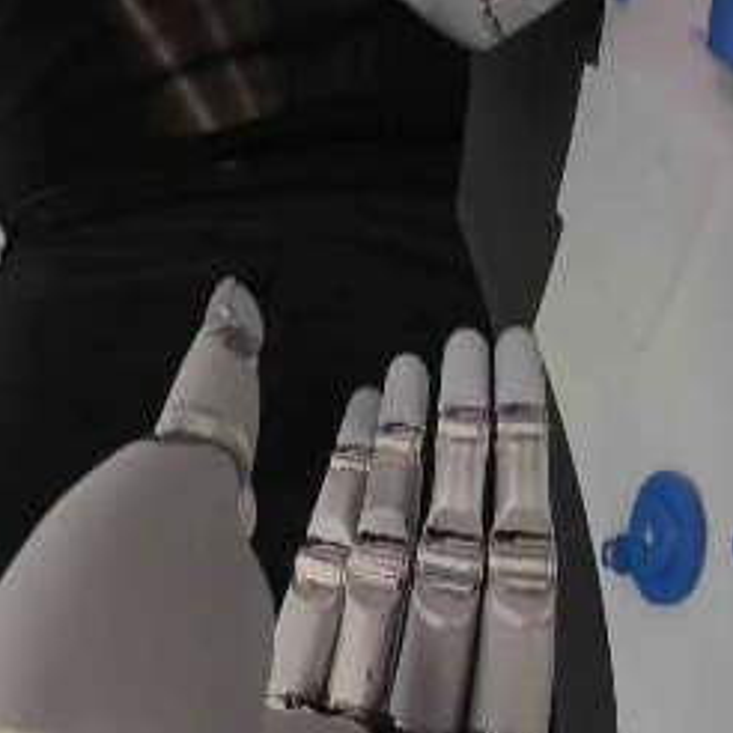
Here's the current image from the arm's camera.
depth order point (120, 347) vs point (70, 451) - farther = point (120, 347)
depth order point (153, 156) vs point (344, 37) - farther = point (153, 156)
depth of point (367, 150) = 125.8 cm
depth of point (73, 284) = 110.7 cm
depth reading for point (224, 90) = 115.2 cm
